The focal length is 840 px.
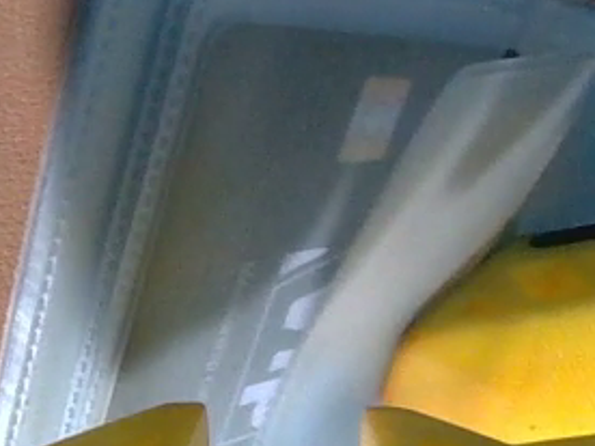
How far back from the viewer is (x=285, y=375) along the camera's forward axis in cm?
12.0

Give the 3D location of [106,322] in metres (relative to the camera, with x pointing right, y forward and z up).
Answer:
(-0.021, 0.094, -0.011)

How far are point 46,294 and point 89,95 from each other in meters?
0.022

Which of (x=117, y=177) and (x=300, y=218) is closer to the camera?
(x=117, y=177)

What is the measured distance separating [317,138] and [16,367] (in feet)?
0.141

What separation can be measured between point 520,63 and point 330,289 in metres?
0.044

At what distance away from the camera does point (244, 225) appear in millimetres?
101

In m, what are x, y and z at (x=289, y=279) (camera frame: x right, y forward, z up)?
(-0.001, 0.111, -0.007)

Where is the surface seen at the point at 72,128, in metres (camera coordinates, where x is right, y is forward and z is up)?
(-0.022, 0.079, 0.009)

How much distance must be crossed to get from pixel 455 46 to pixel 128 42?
0.050 metres

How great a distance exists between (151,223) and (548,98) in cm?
7.3

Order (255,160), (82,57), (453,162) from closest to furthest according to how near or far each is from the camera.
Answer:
(82,57), (255,160), (453,162)

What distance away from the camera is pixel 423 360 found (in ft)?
0.431

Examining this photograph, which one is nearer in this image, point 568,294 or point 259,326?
point 259,326

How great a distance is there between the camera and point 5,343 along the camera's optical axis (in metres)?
0.088

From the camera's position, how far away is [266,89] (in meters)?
0.092

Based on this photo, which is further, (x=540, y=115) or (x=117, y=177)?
(x=540, y=115)

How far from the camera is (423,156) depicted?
4.63 inches

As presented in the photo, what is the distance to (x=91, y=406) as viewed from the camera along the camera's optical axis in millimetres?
99

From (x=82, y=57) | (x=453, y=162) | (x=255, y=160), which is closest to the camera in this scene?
(x=82, y=57)

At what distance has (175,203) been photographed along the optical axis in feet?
0.302

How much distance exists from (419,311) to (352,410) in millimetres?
19

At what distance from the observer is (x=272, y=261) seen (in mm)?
107
